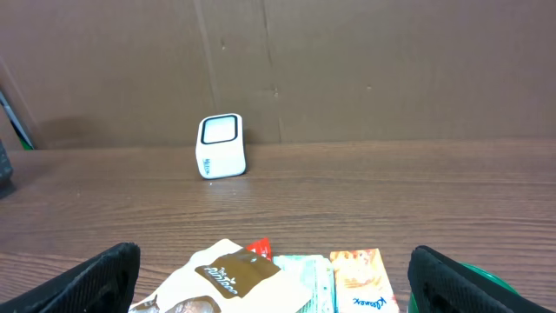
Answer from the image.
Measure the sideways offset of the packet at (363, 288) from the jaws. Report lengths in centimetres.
right 8.0
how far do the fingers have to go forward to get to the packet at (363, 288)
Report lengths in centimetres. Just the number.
11.3
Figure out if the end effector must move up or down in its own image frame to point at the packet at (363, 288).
down
